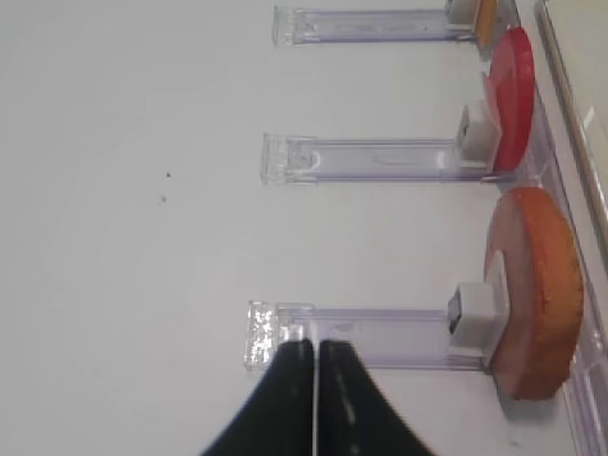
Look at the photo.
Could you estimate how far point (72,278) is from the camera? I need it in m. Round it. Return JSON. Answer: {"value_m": 0.38}
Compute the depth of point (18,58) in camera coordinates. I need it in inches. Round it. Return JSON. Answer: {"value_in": 20}
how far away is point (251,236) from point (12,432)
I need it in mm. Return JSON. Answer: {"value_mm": 167}
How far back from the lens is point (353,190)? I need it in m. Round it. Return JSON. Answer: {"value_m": 0.40}
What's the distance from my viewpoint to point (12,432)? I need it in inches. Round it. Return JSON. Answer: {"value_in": 13}
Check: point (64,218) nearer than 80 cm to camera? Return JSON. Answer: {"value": true}
